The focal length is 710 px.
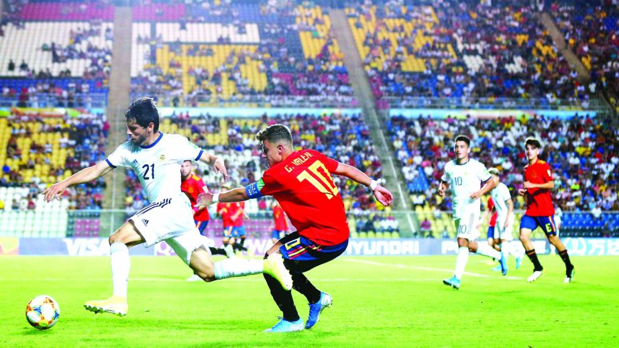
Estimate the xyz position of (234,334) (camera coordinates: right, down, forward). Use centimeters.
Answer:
(-79, 169, 753)

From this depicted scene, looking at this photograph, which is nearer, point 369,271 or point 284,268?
point 284,268

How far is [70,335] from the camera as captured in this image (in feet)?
24.2

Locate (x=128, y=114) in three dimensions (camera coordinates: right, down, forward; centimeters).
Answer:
(-197, -65, 773)

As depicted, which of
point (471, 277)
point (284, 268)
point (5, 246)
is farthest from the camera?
point (5, 246)

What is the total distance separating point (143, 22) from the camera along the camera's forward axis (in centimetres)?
4672

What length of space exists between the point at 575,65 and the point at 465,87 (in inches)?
349

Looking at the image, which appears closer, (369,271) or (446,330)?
(446,330)

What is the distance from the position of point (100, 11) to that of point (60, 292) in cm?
3801

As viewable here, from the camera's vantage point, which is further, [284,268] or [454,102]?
[454,102]

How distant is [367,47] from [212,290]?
3542cm

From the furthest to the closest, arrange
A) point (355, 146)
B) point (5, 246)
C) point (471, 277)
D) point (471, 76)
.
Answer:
point (471, 76)
point (355, 146)
point (5, 246)
point (471, 277)

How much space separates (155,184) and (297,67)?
120 ft

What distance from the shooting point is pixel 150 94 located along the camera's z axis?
132 feet

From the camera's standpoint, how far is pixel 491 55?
46219 mm

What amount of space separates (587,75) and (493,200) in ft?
97.1

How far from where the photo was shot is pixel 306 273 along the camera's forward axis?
17219 millimetres

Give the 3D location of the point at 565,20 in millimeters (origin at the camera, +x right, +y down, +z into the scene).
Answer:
(17811, -10677, 49531)

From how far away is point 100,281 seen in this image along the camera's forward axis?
14.6 meters

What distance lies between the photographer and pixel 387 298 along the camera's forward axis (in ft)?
37.7

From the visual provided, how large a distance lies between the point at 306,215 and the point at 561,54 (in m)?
43.6

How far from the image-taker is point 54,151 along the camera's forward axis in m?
34.3

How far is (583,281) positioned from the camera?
14.9m
